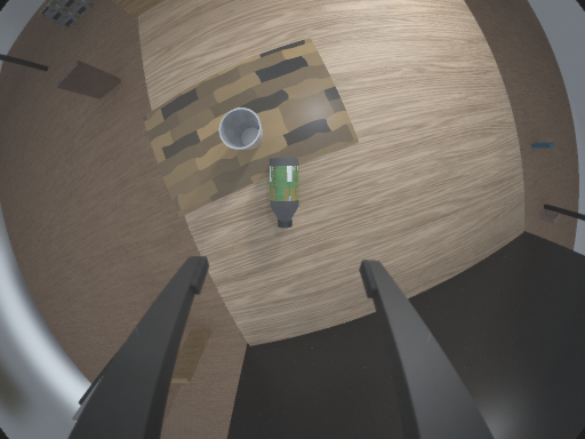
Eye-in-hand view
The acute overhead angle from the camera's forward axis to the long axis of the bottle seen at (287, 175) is 2 degrees.
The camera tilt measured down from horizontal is 77 degrees.
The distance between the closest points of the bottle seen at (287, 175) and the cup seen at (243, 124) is 3.5 cm.
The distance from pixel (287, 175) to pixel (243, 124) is 13.4 cm.
